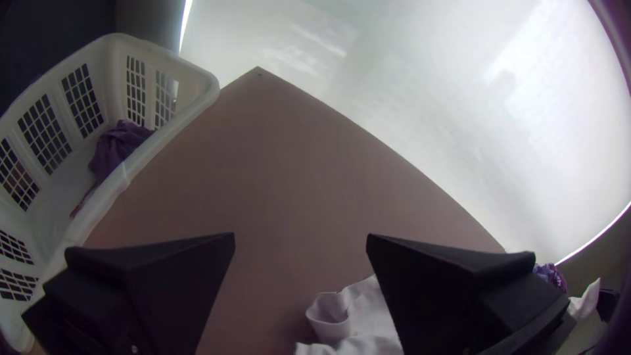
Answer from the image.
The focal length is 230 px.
Relative to the camera, the dark cloth at 117,148 sits at a depth of 0.401 metres.
Between pixel 490,219 and pixel 104,169, the object deeper in the scene is pixel 490,219.
The camera is separated from pixel 303,14 by 0.417 metres.
Pixel 148,122 sits 0.466 metres from the camera.
From the camera's viewpoint, the farther of pixel 150,83 and pixel 279,223 is pixel 150,83.
